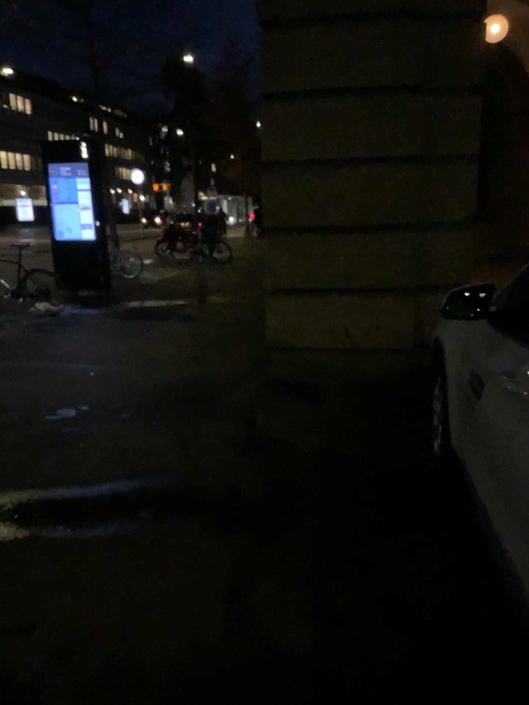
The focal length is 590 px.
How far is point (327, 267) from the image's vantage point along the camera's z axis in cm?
486

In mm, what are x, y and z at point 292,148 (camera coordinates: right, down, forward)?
(225, -1537, 4629)

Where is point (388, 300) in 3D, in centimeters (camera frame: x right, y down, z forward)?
(103, -37, 486)

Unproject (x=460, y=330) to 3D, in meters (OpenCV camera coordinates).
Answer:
(0.83, -0.06, 2.50)

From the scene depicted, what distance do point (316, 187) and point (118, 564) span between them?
3293mm

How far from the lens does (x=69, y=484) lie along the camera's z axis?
3160 millimetres

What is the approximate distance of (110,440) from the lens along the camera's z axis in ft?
12.3

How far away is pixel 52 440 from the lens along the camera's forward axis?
3732mm

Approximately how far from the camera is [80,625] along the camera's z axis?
2094mm

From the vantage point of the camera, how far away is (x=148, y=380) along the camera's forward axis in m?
4.98

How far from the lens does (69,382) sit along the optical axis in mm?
4879

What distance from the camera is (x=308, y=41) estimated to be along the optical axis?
4.43 m

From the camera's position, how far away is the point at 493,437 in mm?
1999

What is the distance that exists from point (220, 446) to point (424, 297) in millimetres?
2202
